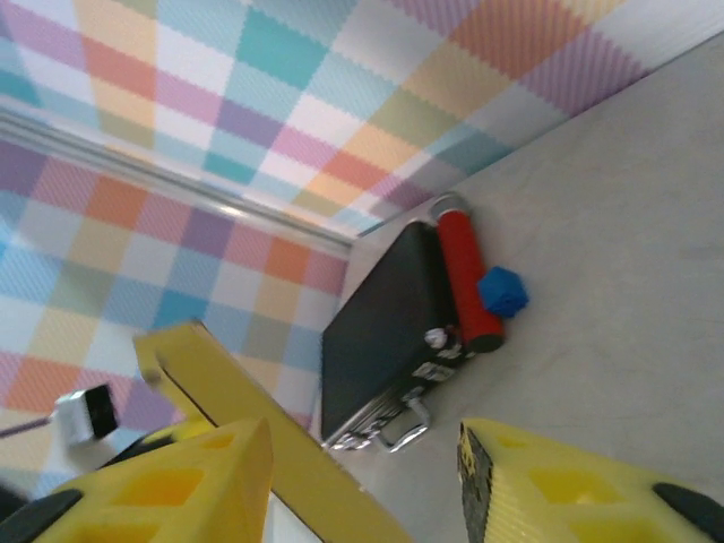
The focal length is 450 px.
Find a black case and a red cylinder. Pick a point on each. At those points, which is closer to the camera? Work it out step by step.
Black case: pixel (388, 351), depth ≈ 53.9 cm
Red cylinder: pixel (483, 334), depth ≈ 44.6 cm
Depths: 44.6 < 53.9
Answer: red cylinder
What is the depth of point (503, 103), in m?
0.484
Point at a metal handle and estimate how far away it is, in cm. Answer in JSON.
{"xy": [413, 402], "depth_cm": 52.5}
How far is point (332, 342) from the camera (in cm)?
71.6
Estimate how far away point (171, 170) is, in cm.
85.7
